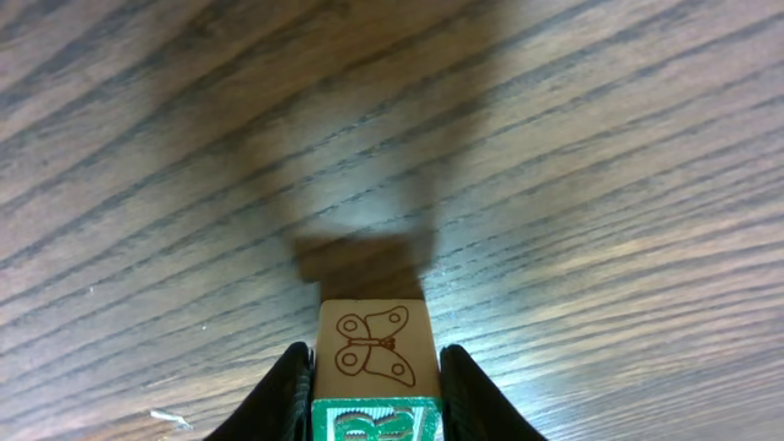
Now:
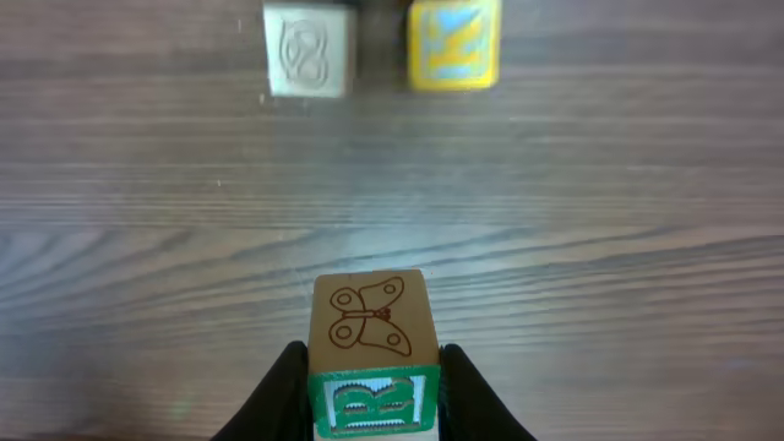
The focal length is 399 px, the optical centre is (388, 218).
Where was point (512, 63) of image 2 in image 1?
out of view
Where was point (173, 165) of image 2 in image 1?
out of view
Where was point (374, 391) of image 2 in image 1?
moved
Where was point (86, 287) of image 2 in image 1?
out of view
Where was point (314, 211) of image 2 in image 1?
out of view
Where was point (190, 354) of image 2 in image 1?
out of view
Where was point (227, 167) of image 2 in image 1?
out of view
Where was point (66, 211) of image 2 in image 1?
out of view
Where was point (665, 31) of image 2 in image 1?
out of view
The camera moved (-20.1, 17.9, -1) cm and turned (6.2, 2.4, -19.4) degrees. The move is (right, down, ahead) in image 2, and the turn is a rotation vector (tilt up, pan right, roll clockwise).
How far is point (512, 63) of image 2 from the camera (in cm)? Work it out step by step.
Same point in image 1: out of view, so can't triangulate
Estimated depth ~ 17.1 cm
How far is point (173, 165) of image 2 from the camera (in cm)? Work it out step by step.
Same point in image 1: out of view, so can't triangulate
Estimated depth ~ 20.3 cm
